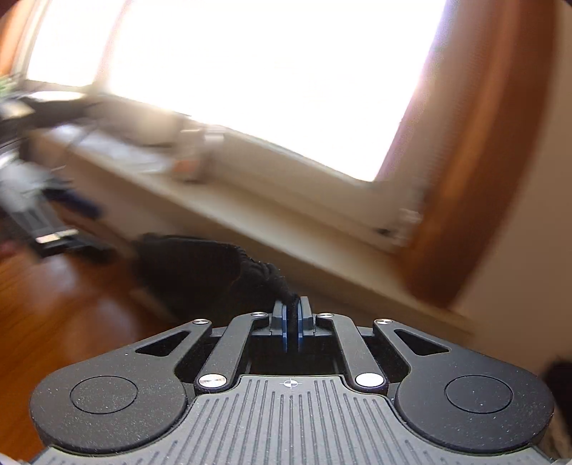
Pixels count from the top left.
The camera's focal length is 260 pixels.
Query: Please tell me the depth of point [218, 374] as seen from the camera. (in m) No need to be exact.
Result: 0.06 m or so.
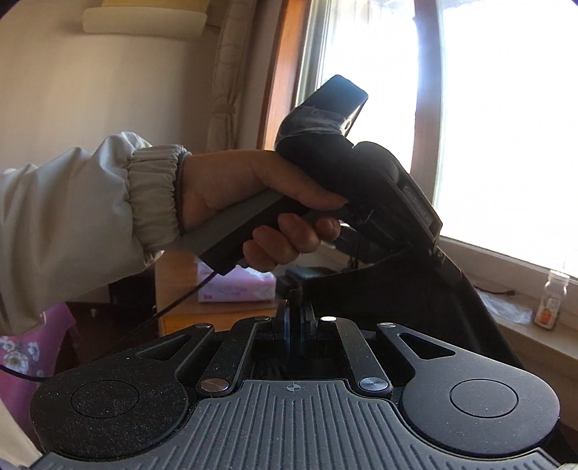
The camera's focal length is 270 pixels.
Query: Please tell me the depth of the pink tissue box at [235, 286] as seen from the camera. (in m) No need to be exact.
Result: 0.59 m or so.
